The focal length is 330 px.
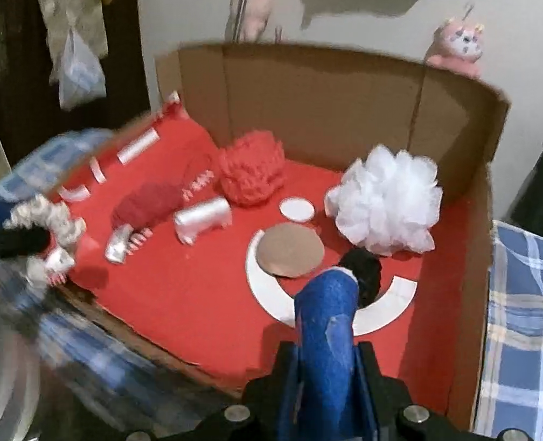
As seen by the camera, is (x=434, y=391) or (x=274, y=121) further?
(x=274, y=121)

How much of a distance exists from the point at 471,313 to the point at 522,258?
0.160 meters

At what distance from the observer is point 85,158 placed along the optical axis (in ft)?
0.968

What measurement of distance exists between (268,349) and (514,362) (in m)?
0.179

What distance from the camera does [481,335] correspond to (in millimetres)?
122

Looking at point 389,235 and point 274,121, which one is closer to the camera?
point 389,235

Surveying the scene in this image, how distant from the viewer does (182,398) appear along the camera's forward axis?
0.578 feet

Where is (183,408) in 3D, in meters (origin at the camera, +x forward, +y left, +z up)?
(0.171, 0.057, -0.109)

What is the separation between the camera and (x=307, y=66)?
0.302 meters

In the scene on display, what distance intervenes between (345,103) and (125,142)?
0.774ft

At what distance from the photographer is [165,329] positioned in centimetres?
21.5

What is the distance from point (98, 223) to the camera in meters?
0.297

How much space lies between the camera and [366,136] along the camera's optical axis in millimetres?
315

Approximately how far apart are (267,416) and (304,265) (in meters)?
0.174

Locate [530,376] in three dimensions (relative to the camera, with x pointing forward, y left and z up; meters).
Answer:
(0.160, -0.181, -0.106)

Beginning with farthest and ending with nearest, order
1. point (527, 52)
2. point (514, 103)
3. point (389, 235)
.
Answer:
point (514, 103) > point (527, 52) > point (389, 235)

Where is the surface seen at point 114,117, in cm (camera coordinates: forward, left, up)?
(144.1, 77.8, 52.2)

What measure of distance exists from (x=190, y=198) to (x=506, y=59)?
1083 mm

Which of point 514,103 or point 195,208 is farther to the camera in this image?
point 514,103

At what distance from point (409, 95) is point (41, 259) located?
314 millimetres

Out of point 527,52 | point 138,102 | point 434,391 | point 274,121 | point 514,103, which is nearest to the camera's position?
point 434,391

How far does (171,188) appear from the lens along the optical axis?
0.309 m

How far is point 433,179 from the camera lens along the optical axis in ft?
0.787
